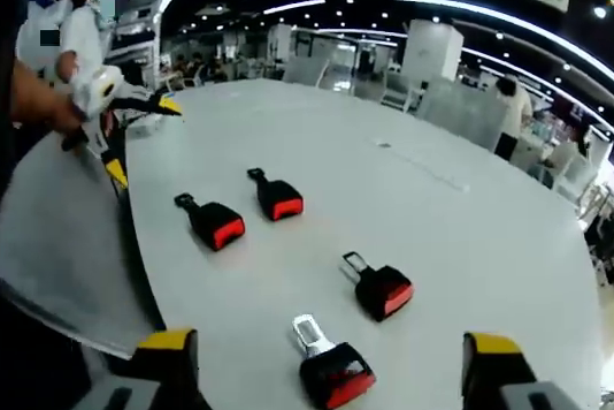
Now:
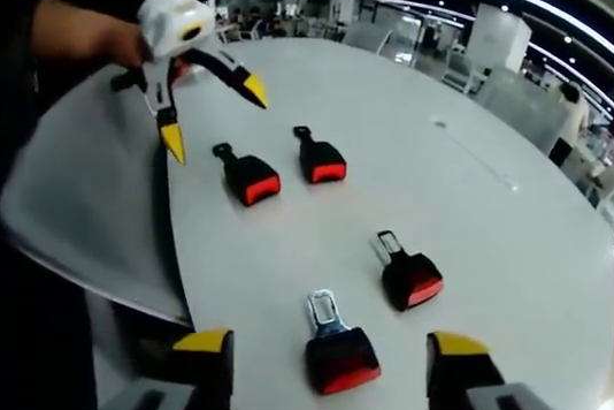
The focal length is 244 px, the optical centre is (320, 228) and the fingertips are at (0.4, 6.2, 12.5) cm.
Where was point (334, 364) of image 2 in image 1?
[330, 380]
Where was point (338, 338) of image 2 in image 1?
[328, 355]
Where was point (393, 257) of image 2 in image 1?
[362, 275]
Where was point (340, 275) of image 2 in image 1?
[316, 300]
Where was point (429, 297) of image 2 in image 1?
[403, 303]
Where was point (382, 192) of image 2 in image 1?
[340, 219]
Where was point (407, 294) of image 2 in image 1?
[382, 304]
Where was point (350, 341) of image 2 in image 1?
[339, 356]
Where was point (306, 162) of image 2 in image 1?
[265, 202]
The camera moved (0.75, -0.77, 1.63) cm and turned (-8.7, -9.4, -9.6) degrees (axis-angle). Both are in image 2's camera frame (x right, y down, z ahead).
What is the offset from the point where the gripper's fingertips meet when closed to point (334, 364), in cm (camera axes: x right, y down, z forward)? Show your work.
Same point in image 1: (330, 380)
Lens distortion: too large to triangulate
Depth by eye ≈ 15.8 cm
Right of the camera ≈ 1.1 cm
Down from the camera ≈ 9.9 cm
Offset = (right, down, depth) - fingertips = (1.1, 9.9, 15.8) - (0.4, 6.2, 12.5) = (0.7, 3.7, 3.3) cm
Between the fingers? no
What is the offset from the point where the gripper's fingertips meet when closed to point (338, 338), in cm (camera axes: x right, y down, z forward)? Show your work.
Same point in image 1: (328, 355)
Lens distortion: too large to triangulate
Depth by eye ≈ 17.5 cm
Right of the camera ≈ 1.4 cm
Down from the camera ≈ 8.4 cm
Offset = (right, down, depth) - fingertips = (1.4, 8.4, 17.5) - (0.4, 6.2, 12.5) = (1.0, 2.2, 5.0) cm
Between the fingers? no
